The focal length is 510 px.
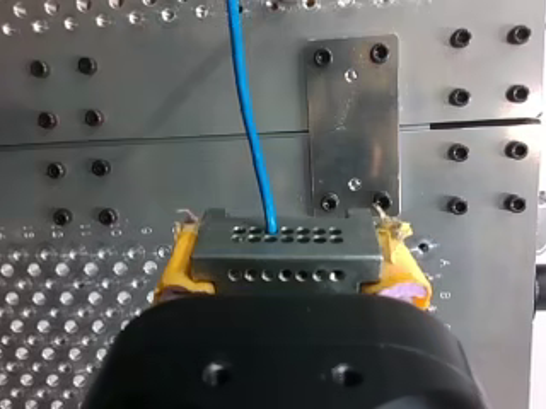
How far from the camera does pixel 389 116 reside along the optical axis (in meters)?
0.305

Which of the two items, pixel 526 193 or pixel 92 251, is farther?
pixel 92 251

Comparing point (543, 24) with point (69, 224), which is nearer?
point (543, 24)

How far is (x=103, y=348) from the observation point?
348 mm

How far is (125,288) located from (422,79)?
228 mm

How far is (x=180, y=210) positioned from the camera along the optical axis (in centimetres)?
32.6

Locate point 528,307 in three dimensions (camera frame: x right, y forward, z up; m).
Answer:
(0.159, 0.315, -0.064)

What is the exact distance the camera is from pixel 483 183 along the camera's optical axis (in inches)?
12.08

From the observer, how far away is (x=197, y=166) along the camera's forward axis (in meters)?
0.324

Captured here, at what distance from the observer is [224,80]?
325mm

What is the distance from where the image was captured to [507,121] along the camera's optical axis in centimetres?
29.8

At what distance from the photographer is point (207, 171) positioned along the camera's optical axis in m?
0.323

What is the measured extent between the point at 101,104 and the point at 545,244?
0.290 meters

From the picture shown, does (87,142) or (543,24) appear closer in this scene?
(543,24)

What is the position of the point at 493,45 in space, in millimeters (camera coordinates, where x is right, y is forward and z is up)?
(126, 293, 91)

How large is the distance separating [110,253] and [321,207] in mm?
140

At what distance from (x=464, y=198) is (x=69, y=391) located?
29.4 cm
